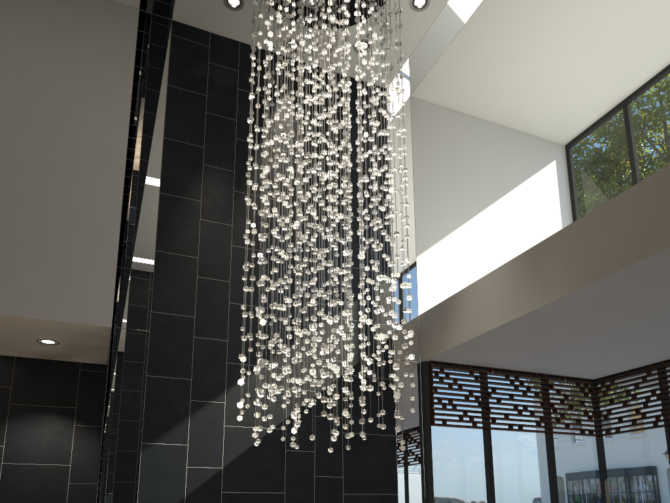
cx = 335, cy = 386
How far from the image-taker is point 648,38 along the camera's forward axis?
566cm

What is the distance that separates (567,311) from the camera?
4.30 m

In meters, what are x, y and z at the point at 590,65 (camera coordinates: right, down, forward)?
(2.71, -3.42, 5.99)

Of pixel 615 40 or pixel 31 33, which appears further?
pixel 615 40

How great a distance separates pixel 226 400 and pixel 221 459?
1.67 feet

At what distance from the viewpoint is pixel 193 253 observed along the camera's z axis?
5030mm

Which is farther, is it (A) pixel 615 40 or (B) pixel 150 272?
(A) pixel 615 40

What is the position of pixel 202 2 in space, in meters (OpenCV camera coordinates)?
(-1.23, -3.57, 5.25)

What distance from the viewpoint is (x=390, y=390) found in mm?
5535

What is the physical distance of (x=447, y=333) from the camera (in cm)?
532

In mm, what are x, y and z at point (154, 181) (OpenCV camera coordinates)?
(-1611, -1834, 5025)

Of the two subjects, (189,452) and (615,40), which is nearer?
(189,452)

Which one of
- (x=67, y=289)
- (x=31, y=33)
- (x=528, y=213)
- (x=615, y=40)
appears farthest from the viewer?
(x=528, y=213)

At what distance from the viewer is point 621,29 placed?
18.2 feet

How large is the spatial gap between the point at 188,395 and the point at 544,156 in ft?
17.7

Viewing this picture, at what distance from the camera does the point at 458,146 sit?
6.56m

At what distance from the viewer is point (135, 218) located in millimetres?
4889

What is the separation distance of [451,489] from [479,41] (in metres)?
4.50

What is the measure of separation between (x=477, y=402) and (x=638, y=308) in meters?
1.92

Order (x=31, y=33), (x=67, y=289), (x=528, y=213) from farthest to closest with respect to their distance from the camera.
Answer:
(x=528, y=213) > (x=31, y=33) > (x=67, y=289)

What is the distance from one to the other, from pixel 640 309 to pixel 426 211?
2672mm

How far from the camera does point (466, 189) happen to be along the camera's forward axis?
6468mm

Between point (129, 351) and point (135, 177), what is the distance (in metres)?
1.58
